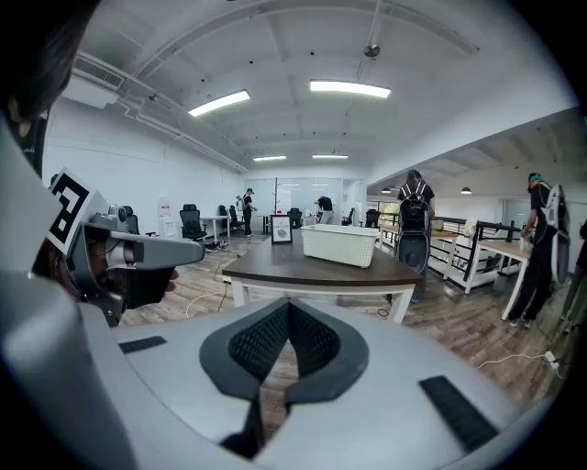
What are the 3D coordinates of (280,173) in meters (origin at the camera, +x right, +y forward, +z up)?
(-0.446, 5.686, 2.511)

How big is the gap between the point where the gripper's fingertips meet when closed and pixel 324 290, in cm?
42.6

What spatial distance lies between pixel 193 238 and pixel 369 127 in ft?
18.896

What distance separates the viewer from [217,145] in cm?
391.8

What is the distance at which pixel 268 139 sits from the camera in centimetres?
464.8

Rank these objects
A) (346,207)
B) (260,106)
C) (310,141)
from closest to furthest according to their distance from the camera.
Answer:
(260,106), (310,141), (346,207)

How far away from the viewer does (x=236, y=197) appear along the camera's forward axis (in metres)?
5.746

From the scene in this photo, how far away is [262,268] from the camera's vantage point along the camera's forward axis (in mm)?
556

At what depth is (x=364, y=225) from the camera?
455.3cm

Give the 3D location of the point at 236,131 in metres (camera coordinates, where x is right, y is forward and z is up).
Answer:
(-1.883, 4.022, 3.458)

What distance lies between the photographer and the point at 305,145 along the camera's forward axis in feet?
16.287

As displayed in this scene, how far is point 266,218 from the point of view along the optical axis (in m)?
5.359

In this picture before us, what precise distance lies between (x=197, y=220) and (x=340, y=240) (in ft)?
11.990

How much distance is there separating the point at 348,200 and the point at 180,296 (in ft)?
19.046

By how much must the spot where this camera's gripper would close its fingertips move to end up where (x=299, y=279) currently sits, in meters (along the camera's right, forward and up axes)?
(0.038, 0.371, -0.118)

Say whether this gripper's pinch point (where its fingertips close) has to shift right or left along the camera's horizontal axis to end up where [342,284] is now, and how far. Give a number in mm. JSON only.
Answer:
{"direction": "right", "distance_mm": 191}

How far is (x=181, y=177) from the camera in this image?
3046mm

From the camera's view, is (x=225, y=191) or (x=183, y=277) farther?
(x=225, y=191)

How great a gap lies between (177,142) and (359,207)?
21.212 feet

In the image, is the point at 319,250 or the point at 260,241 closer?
the point at 319,250

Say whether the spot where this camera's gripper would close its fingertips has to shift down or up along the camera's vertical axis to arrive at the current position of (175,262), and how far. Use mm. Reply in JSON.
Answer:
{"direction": "up", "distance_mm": 20}

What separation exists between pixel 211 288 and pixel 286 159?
220.93 inches

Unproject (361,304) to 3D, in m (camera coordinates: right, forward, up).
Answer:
(0.810, 1.372, -0.829)

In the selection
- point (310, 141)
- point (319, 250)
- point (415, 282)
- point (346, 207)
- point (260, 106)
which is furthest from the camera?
point (346, 207)

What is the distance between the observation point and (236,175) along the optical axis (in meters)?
5.718

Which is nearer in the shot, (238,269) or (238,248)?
(238,269)

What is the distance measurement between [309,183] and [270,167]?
187.6 cm
